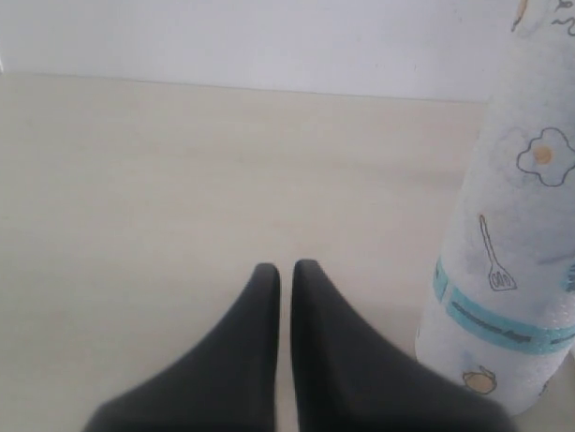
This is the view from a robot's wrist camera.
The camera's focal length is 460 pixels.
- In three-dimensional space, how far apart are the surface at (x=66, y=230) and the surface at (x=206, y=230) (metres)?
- Around 0.121 metres.
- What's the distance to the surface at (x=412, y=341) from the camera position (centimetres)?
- Approximately 32.6 centimetres.
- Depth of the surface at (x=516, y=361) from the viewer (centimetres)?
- I'd estimate 25.3 centimetres.
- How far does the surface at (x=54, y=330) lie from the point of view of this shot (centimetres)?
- It's about 32.2 centimetres away.
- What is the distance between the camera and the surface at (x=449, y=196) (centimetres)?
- Its depth is about 46.9 centimetres.
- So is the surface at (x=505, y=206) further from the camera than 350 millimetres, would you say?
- Nope.
